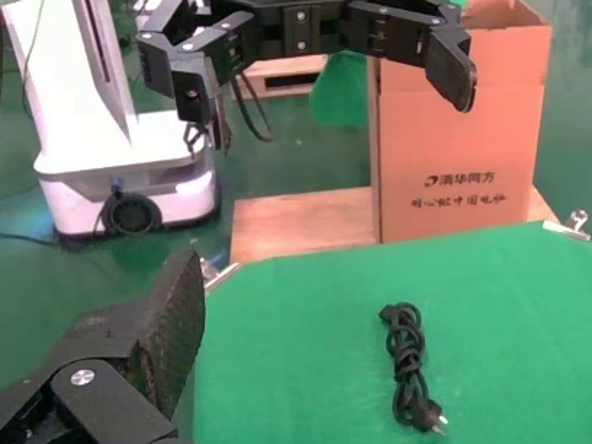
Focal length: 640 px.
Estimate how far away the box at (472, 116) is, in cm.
165.3
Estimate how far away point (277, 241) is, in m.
2.244
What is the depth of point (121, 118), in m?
2.211
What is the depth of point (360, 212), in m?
2.366
